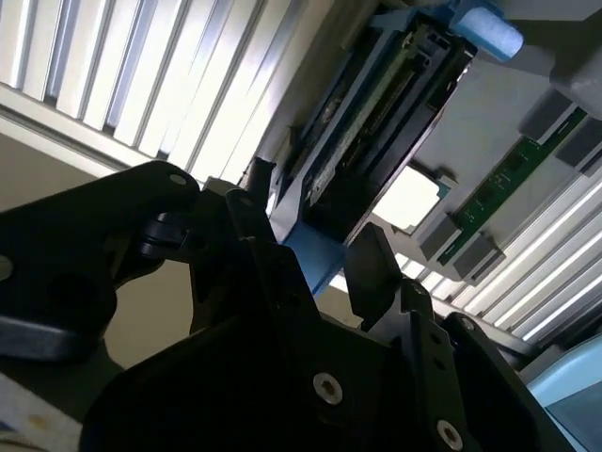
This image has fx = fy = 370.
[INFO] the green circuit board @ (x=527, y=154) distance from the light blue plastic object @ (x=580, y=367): 219 mm.
